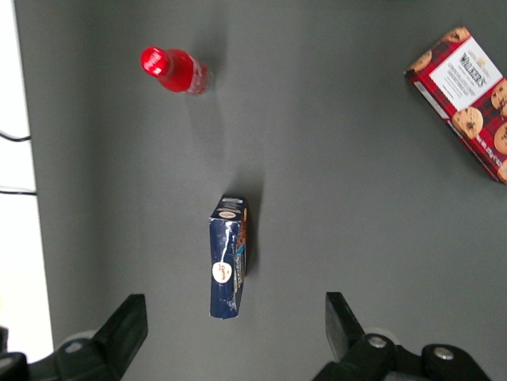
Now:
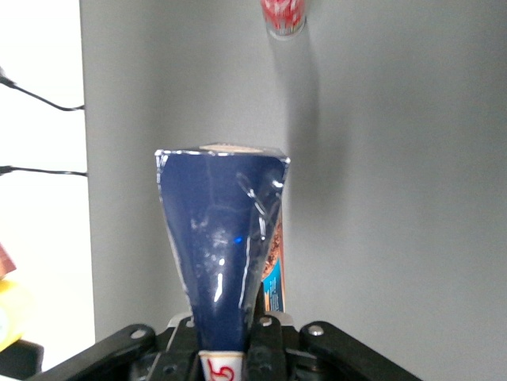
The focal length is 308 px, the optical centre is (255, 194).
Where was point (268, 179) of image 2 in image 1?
moved
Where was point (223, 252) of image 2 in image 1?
moved
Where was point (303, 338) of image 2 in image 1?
on the gripper
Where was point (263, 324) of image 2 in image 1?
on the gripper
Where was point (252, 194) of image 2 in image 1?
moved
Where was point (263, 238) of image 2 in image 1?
moved
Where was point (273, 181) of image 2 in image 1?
moved
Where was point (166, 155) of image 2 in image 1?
moved
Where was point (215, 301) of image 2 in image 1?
moved
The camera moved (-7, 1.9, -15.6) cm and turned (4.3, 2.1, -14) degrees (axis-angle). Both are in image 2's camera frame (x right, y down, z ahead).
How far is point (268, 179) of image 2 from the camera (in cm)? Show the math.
Match in image 1: it moved, so can't triangulate
Depth by eye ≈ 10.6 cm
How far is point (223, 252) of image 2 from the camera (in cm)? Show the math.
Match in image 1: it moved, so can't triangulate
Depth by eye ≈ 10.5 cm
